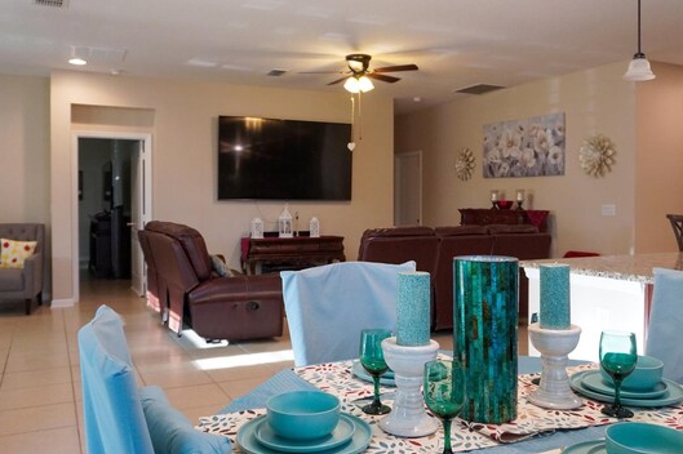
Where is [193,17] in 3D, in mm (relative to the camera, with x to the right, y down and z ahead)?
(-1239, -1753, 4868)

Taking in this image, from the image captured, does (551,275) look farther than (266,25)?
No

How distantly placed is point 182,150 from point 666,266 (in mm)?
5976

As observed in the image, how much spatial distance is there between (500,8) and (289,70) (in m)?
2.86

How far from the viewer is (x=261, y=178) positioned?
768cm

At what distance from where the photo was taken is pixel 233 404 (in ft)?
4.45

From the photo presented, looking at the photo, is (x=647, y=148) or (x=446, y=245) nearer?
(x=446, y=245)

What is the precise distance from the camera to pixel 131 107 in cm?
716

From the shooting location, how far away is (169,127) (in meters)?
7.30

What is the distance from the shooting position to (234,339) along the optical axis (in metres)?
4.92

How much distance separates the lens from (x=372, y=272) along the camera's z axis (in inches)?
79.5

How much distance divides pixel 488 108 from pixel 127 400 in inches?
312

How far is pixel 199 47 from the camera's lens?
578 centimetres

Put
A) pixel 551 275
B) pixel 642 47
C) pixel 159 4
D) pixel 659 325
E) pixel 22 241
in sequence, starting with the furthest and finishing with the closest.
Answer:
pixel 22 241 → pixel 642 47 → pixel 159 4 → pixel 659 325 → pixel 551 275

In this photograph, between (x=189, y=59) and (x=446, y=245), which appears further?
(x=189, y=59)

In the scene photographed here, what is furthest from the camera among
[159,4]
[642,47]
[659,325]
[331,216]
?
[331,216]

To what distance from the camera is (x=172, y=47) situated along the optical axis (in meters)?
5.78

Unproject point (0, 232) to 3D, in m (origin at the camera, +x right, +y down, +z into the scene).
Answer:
(-3.90, 0.06, 6.77)

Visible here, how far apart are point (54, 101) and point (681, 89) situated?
7.14m

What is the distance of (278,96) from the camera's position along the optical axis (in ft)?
25.6

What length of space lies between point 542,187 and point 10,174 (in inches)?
255

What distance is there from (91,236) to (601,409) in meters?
10.5

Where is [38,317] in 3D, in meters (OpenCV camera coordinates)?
(-3.13, 0.94, 6.12)
